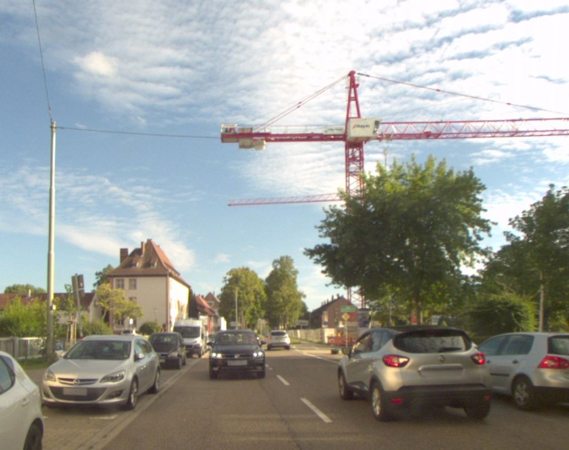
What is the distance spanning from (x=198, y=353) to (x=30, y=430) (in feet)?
83.6

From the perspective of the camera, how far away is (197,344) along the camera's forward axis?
29211mm

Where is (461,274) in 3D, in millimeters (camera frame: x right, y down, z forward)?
(9264, 2839, 27632)

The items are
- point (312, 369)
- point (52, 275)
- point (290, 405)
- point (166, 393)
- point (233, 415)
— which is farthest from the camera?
point (52, 275)

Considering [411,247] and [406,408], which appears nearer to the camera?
[406,408]

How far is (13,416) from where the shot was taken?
160 inches

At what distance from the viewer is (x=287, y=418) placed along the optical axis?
27.2 ft

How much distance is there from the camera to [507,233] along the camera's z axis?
1853 cm

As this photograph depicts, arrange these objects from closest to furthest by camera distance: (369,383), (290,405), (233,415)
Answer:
(369,383)
(233,415)
(290,405)

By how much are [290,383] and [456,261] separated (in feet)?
56.5

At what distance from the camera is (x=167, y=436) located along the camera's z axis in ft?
23.3

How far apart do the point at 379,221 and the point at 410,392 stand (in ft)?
73.1

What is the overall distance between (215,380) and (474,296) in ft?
53.8

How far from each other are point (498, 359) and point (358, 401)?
10.8ft

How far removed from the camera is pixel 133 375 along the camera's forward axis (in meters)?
8.98

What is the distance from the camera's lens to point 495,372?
6.55 m

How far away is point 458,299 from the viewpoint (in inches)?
1080

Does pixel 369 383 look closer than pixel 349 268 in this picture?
Yes

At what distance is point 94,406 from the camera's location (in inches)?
317

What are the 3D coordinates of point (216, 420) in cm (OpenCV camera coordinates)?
(-122, 345, 816)

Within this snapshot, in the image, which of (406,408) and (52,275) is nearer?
(406,408)

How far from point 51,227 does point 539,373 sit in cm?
1817

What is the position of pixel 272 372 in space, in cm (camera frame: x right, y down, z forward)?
(-46, 534, 1726)
